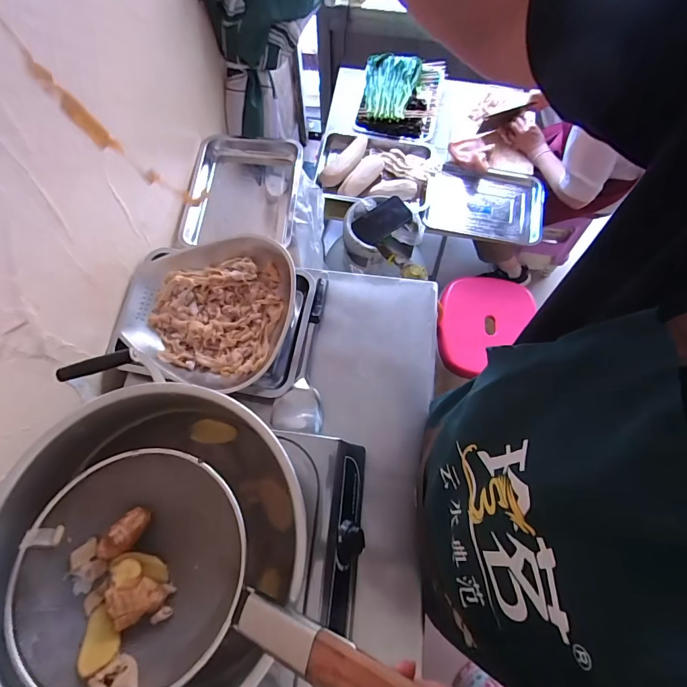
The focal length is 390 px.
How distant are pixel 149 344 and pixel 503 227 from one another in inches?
40.48

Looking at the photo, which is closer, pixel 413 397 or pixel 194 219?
pixel 413 397

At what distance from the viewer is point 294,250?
3.261 feet

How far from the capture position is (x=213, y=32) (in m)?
0.981

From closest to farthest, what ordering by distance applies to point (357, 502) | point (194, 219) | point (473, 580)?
point (473, 580) < point (357, 502) < point (194, 219)

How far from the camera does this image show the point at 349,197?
1134mm

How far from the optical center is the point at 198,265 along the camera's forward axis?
30.55 inches

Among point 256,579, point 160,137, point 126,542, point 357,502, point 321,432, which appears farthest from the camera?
point 160,137

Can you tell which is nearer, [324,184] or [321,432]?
[321,432]

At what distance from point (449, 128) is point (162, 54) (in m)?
0.860

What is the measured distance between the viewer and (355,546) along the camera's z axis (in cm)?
57.4

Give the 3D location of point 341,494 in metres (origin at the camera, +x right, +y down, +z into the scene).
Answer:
(-0.004, 0.240, 0.618)

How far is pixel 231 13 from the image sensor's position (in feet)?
3.176

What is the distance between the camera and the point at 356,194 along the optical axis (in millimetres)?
1145

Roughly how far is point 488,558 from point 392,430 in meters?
0.478

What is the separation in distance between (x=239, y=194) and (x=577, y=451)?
5.251ft

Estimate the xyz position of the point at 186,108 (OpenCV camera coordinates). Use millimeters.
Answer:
(-386, -579, 956)

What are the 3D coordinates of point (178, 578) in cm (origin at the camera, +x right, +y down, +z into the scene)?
(-17.6, 25.0, 41.2)

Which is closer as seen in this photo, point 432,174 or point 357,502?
point 357,502

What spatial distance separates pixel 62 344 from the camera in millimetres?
602

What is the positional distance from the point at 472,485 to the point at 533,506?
79mm

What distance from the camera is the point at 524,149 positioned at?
1270 millimetres

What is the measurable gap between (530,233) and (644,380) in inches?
43.04
